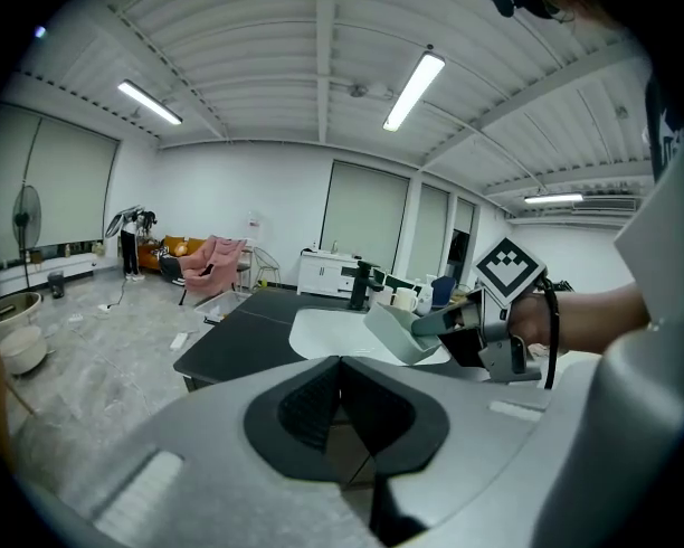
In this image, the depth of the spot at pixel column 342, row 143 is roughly 261cm.
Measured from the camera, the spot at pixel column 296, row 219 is 290cm away.
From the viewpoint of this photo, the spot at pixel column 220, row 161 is 246cm away.
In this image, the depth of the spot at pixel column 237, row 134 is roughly 229cm.
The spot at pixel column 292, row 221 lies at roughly 290cm from the camera.
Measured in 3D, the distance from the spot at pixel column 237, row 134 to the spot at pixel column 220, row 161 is 61cm.
